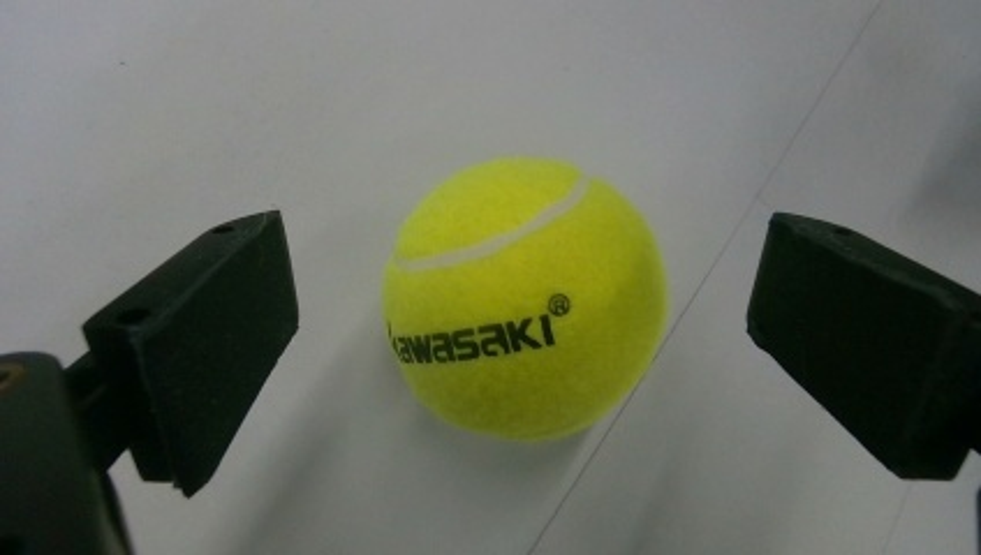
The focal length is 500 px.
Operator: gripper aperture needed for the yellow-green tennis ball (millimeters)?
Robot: 58 millimetres
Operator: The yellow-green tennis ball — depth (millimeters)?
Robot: 90 millimetres
